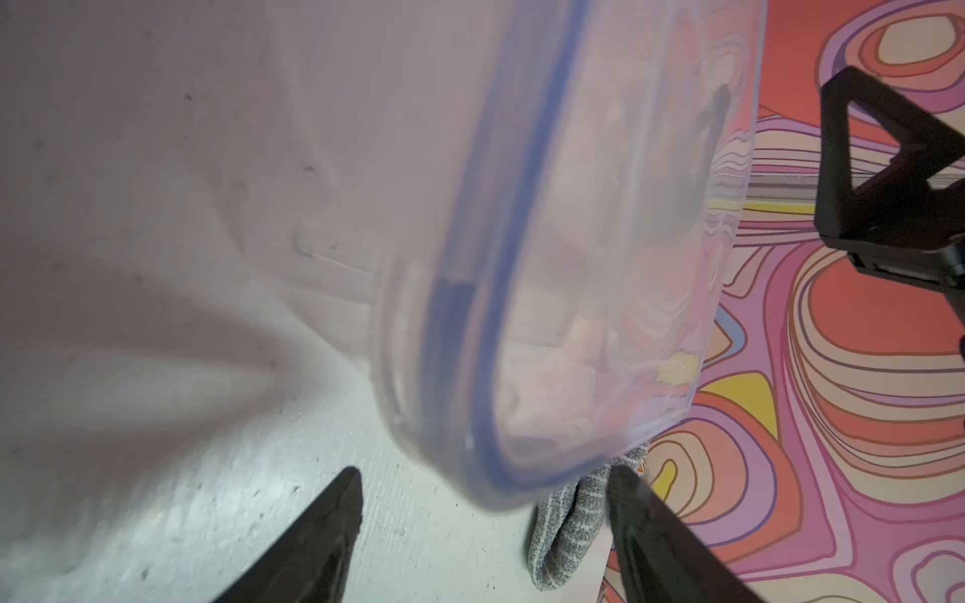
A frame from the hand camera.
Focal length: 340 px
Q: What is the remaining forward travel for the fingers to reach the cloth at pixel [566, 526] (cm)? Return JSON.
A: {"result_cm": 10.4}
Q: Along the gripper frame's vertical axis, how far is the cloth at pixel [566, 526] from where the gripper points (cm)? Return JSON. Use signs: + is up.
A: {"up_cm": -19.3}
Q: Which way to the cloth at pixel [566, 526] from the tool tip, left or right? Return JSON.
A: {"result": "right"}
